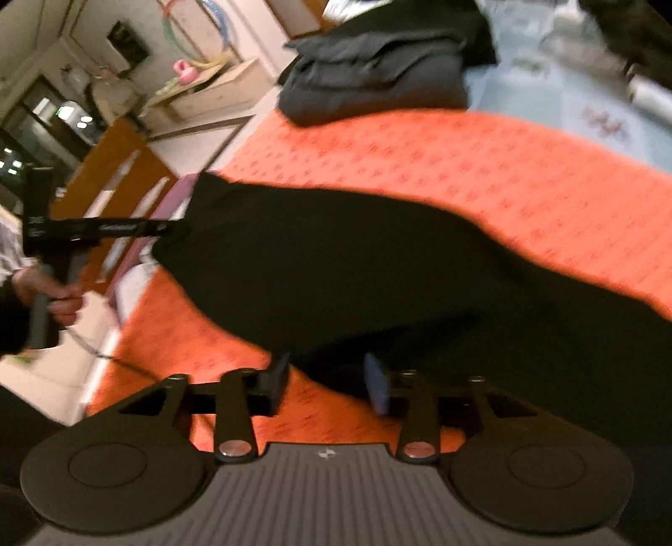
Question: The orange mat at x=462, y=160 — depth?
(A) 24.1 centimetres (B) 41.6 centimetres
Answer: A

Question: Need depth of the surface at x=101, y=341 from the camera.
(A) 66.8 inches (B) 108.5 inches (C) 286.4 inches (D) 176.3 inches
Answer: A

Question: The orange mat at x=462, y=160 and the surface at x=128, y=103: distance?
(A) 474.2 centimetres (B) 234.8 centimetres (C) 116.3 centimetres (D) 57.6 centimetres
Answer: A

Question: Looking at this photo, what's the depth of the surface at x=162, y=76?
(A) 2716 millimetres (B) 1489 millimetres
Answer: A

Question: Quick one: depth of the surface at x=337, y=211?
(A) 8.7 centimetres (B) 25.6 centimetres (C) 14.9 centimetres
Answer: B

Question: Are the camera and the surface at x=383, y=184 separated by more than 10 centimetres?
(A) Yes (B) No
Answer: A

